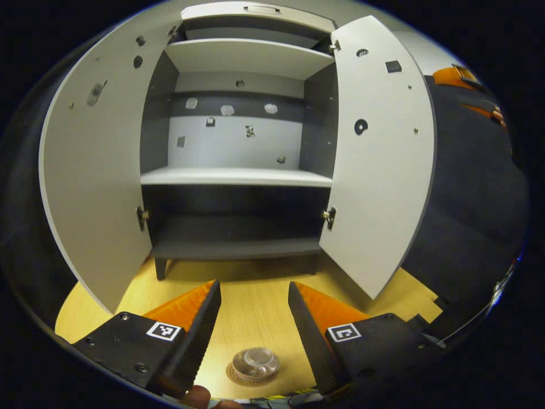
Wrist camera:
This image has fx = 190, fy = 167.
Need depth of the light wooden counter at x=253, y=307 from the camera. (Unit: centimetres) 35.6 centimetres
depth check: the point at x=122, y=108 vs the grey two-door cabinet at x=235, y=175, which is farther the grey two-door cabinet at x=235, y=175
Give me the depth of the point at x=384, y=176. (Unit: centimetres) 25.7 centimetres
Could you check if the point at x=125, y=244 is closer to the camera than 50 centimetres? yes
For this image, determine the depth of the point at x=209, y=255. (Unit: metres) 0.364 metres
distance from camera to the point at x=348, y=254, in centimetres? 33.3 centimetres
